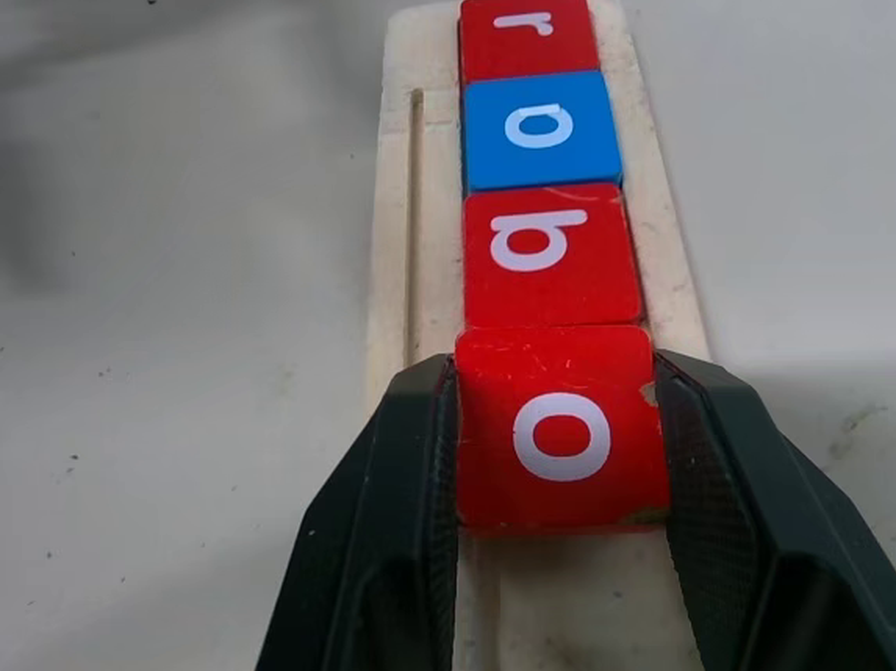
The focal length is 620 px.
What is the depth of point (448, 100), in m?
0.142
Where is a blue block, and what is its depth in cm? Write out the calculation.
Pixel: (537, 130)
Endpoints: (465, 135), (613, 126)
Size in the image = √((613 − 465)² + (135 − 126)²) = 148 px
Real size ≈ 3.1 cm
Depth = focal length × real size / size in the image = 620 × 3.1 / 148 = 13.0 cm
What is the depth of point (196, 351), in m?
0.121
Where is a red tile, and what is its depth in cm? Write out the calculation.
Pixel: (529, 32)
Endpoints: (460, 41), (592, 27)
Size in the image = √((592 − 460)² + (41 − 27)²) = 133 px
Real size ≈ 3.1 cm
Depth = focal length × real size / size in the image = 620 × 3.1 / 133 = 14.5 cm
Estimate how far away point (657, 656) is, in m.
0.089
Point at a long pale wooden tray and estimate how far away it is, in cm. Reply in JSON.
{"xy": [579, 610], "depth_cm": 9.3}
